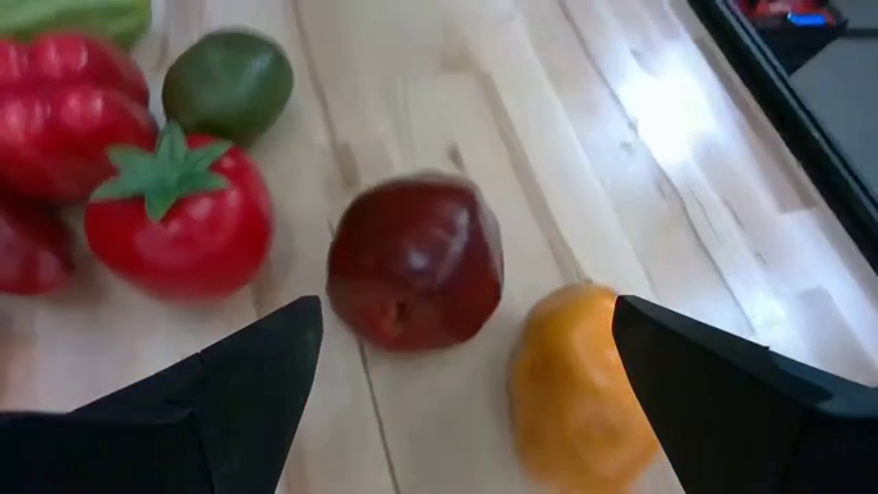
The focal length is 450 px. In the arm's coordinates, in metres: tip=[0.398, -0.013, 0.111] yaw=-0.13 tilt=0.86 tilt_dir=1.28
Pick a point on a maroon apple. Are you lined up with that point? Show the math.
Maroon apple: at (416, 251)
Going straight down, the gripper lands at: (415, 396)
Offset right in the picture ≈ -0.010 m
Offset up in the picture ≈ 0.039 m
Picture right, in the arm's axes = (cos(yaw), sin(yaw)) = (cos(-0.13), sin(-0.13)) = (0.992, -0.130)
Picture up, in the arm's axes = (-sin(yaw), cos(yaw)) = (0.130, 0.992)
Move = offset right * picture right + offset up * picture up = -0.010 * (0.992, -0.130) + 0.039 * (0.130, 0.992) = (-0.005, 0.040) m
Goal = tip + move = (0.398, -0.013) + (-0.005, 0.040) = (0.393, 0.027) m
Length of the move = sqrt((-0.005)^2 + 0.040^2) = 0.040 m
Lined up (within 0.02 m)? 0.040 >= 0.02, so no
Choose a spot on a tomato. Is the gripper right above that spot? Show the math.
Tomato: at (179, 214)
Going straight down, the gripper lands at: (415, 396)
Offset right in the picture ≈ -0.095 m
Offset up in the picture ≈ 0.048 m
Picture right, in the arm's axes = (cos(yaw), sin(yaw)) = (cos(-0.13), sin(-0.13)) = (0.992, -0.130)
Picture up, in the arm's axes = (-sin(yaw), cos(yaw)) = (0.130, 0.992)
Move = offset right * picture right + offset up * picture up = -0.095 * (0.992, -0.130) + 0.048 * (0.130, 0.992) = (-0.088, 0.060) m
Goal = tip + move = (0.398, -0.013) + (-0.088, 0.060) = (0.310, 0.047) m
Length of the move = sqrt((-0.088)^2 + 0.060^2) = 0.107 m
Lined up (within 0.02 m)? 0.107 >= 0.02, so no
